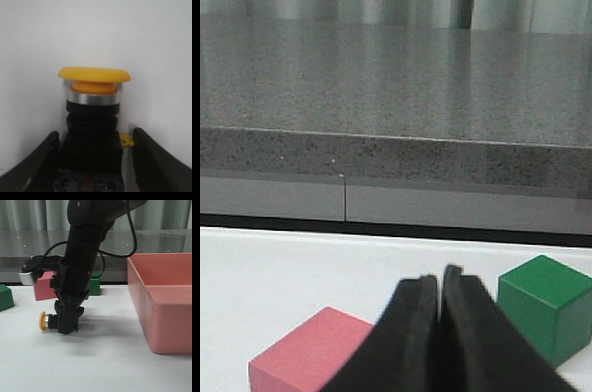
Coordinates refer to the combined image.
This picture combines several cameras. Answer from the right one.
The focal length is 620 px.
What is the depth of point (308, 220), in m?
0.576
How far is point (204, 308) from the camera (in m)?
0.455
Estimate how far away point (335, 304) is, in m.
0.467
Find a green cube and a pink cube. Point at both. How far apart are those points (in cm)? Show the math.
Green cube: pixel (546, 306), depth ≈ 39.0 cm
Pink cube: pixel (317, 372), depth ≈ 30.3 cm
Gap across the image ≈ 12.7 cm
Depth gap = 39.0 − 30.3 = 8.7 cm
Straight-line distance = √(gap across the image² + depth gap²) = √(12.7² + 8.7²) = 15.4 cm
